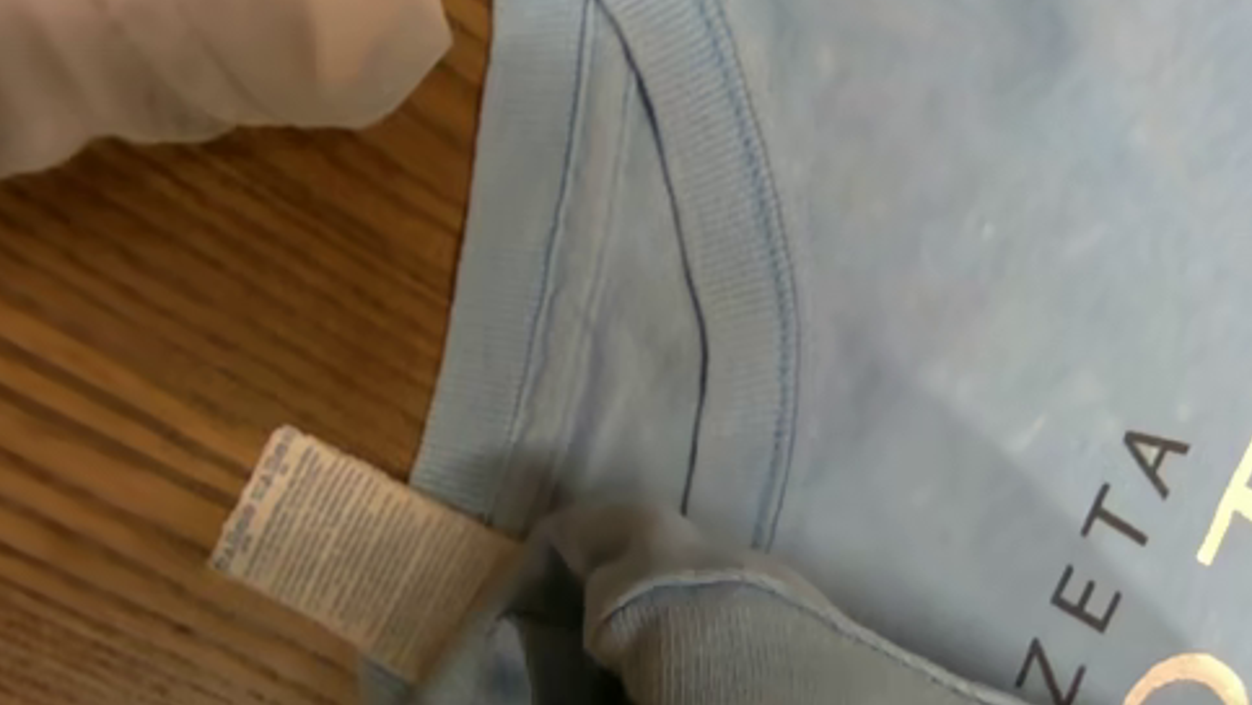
Lengthwise, the white label comes in at around 4.2 centimetres.
In the real scene, the white label seen at column 356, row 545 and the shirt seen at column 991, row 255 are separated by 12.5 centimetres, point to point.
Side to side, the width of the white label is about 2.7 centimetres.
